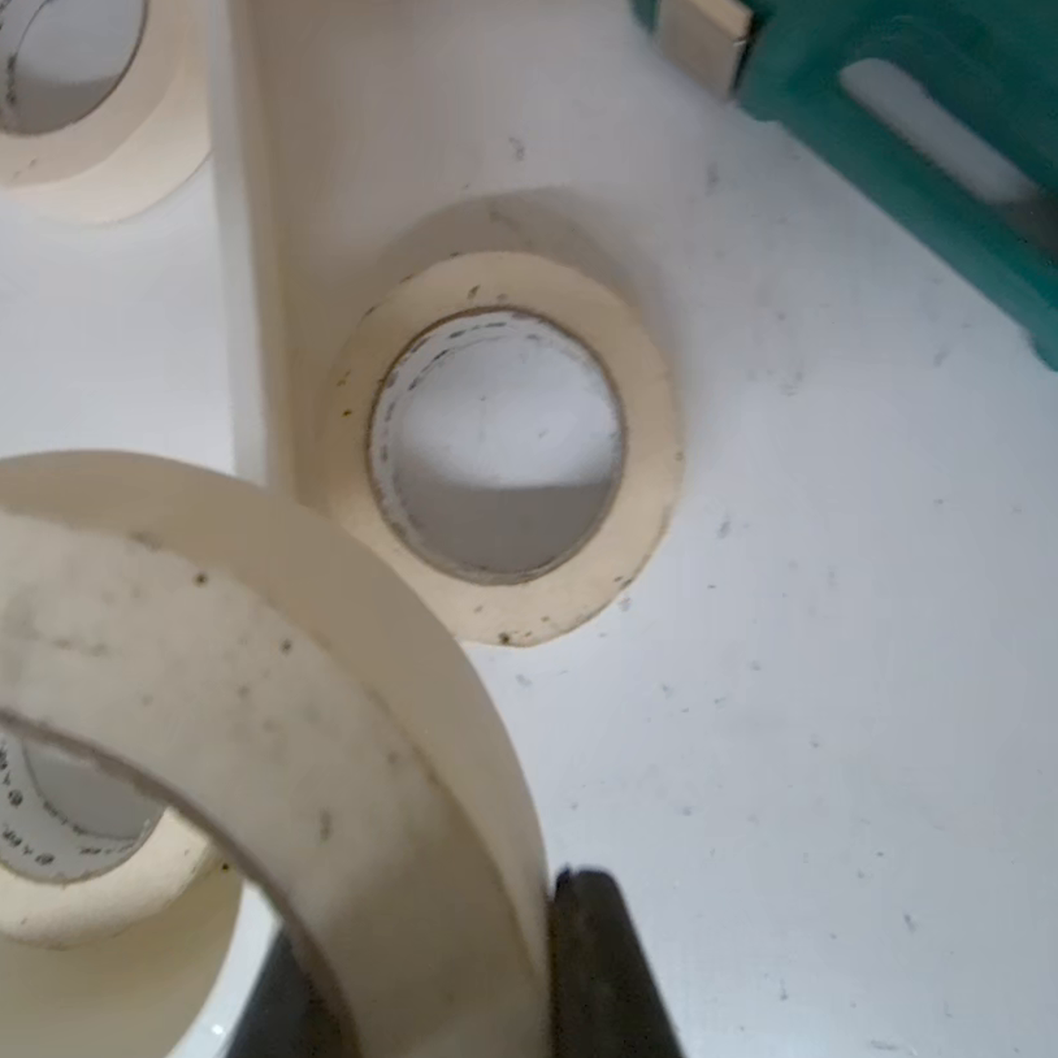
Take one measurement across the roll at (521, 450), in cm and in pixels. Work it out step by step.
True size ≈ 11.2 cm
Edge pixels: (372, 309), (643, 566)
Size in pixels = √((643 - 372)² + (566 - 309)²) = 373 px
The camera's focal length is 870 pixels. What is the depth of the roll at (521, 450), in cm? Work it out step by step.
Depth = focal length · true size / size in pixels = 870 · 11.2 / 373 = 26.1 cm
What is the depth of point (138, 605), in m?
0.069
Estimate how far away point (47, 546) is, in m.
0.069
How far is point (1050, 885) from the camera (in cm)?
26.8
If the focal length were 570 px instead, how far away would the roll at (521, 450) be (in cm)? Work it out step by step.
Depth = focal length · true size / size in pixels = 570 · 11.2 / 373 = 17.1 cm
